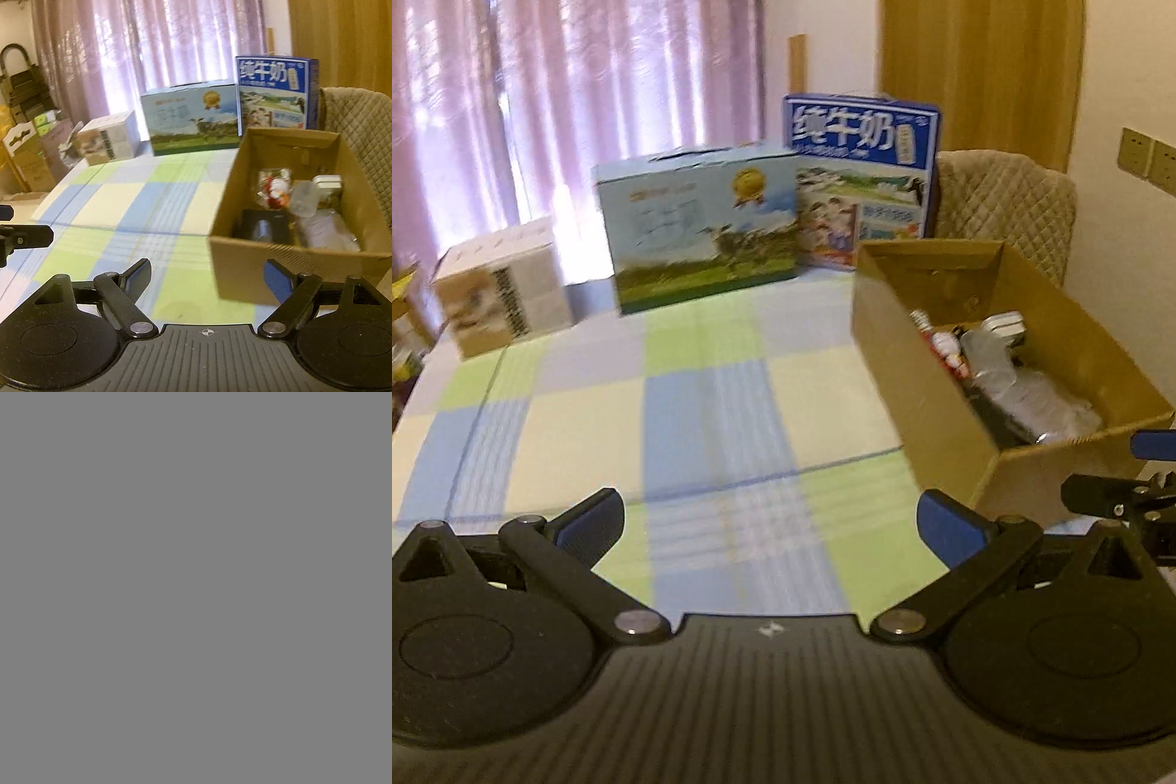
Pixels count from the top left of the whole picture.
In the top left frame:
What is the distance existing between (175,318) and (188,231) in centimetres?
17.7

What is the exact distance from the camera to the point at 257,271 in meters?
0.234

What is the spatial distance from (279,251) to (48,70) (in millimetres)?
2241

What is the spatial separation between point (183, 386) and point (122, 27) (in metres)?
1.762

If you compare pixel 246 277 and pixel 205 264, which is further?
pixel 205 264

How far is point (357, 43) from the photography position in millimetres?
445

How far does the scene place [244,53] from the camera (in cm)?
119.0

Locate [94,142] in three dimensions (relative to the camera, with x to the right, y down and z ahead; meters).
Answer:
(-0.335, -0.179, 0.678)

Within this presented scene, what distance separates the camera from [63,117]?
1.397 metres

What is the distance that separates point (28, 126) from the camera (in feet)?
4.274

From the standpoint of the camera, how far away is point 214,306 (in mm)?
291

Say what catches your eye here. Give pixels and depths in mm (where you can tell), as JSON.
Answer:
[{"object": "checked tablecloth", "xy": [135, 217], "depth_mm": 480}, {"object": "red-and-white toy", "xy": [276, 193], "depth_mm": 376}, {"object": "clear cup", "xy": [303, 199]}, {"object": "black case", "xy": [264, 228], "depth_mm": 337}]

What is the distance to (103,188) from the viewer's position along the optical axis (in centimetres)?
60.0

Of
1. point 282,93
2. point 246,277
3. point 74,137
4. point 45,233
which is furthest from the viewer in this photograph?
point 74,137

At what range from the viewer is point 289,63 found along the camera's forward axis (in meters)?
0.459

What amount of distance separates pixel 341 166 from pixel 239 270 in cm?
33.4

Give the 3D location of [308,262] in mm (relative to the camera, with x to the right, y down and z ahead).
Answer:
(112, 66, 200)

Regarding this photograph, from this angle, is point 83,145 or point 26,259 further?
point 83,145
